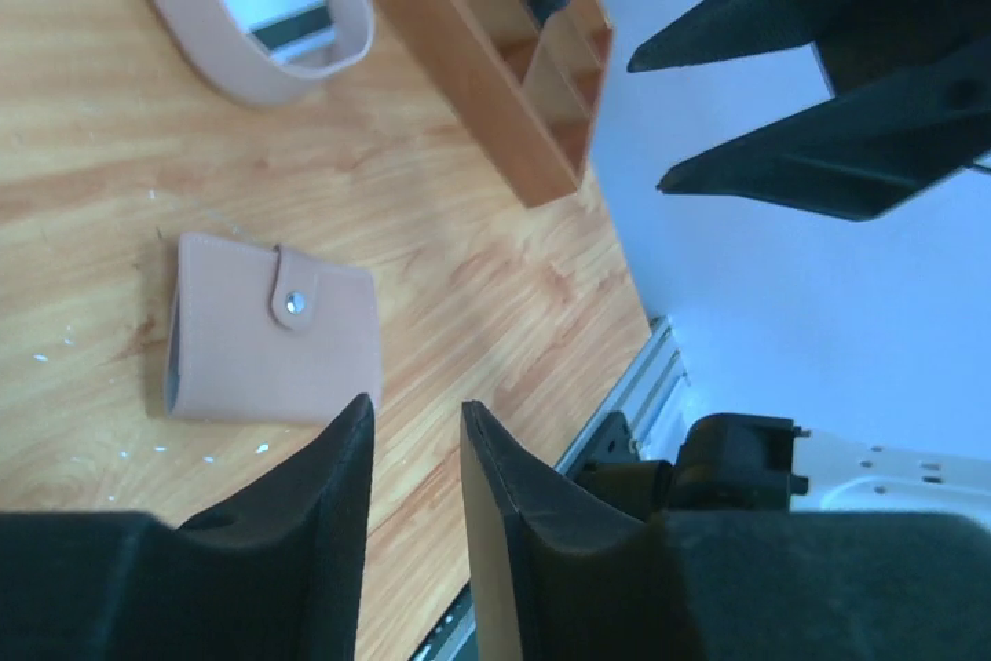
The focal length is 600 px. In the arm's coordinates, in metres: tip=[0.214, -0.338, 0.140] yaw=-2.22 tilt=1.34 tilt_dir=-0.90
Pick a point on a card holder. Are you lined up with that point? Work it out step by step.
Card holder: pixel (275, 316)
Spot straight below the gripper: (173, 460)
Gap right in the picture: about 0.024 m
Gap up in the picture: about 0.063 m
Picture right, in the arm's axes = (cos(yaw), sin(yaw)) = (cos(-2.22), sin(-2.22)) = (-0.605, -0.797)
Picture up, in the arm's axes = (-sin(yaw), cos(yaw)) = (0.797, -0.605)
Move = gap right * picture right + gap up * picture up = 0.024 * (-0.605, -0.797) + 0.063 * (0.797, -0.605) = (0.036, -0.057) m
Goal = tip + move = (0.214, -0.338) + (0.036, -0.057) = (0.250, -0.395) m
Length of the move = sqrt(0.036^2 + (-0.057)^2) = 0.067 m
Lined up (within 0.02 m)? 0.067 >= 0.02, so no
